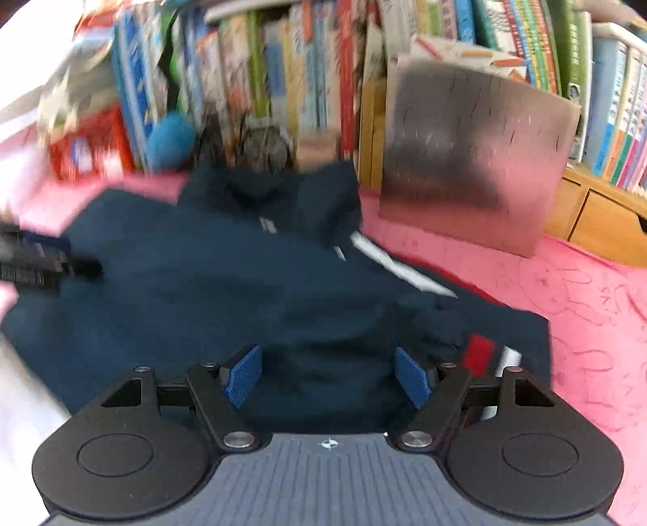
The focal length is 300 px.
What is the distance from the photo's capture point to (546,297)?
0.686 ft

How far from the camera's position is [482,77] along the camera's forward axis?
17.7 centimetres

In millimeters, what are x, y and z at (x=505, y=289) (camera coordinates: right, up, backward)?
(144, -8, -218)

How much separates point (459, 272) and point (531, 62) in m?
0.264

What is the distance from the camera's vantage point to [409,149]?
23.9 cm

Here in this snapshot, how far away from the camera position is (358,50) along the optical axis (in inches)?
9.43

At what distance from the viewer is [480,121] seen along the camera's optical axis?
0.200 m

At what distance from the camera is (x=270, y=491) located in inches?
1.64

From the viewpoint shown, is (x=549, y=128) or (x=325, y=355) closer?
(x=325, y=355)

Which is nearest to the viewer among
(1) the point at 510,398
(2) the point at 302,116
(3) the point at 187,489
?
(3) the point at 187,489

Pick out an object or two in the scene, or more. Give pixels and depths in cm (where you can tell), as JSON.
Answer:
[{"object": "sleeve cuff", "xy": [481, 350]}, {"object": "grey metallic board", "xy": [473, 170], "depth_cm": 22.8}]

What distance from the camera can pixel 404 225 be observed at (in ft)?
0.917

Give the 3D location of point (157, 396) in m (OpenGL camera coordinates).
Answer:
(-0.048, -0.033, -0.070)

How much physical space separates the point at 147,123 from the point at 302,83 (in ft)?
0.778

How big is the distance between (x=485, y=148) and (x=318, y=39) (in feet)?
0.705

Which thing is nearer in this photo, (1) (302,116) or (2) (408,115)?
(2) (408,115)

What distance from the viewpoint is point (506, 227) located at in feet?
0.808

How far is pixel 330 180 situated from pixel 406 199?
3.34 inches
